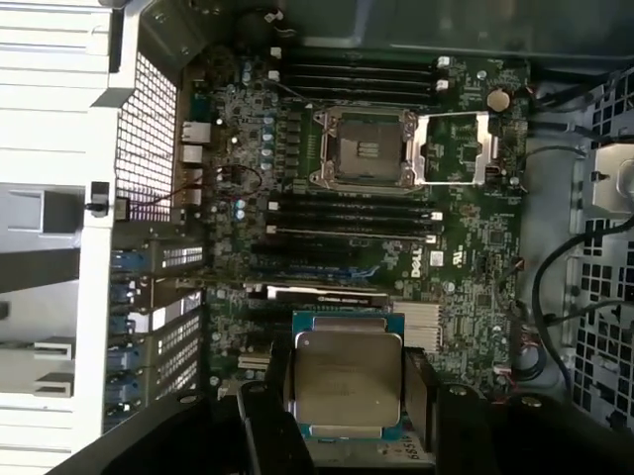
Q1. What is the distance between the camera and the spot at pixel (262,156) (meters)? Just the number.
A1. 0.356

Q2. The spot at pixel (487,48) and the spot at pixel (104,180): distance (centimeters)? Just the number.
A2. 32.7

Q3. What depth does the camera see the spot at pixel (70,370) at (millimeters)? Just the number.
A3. 379

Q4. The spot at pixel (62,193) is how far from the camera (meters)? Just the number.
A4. 0.382

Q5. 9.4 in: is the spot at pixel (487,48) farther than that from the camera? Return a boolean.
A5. True

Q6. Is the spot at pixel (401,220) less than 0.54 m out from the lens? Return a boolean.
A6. True

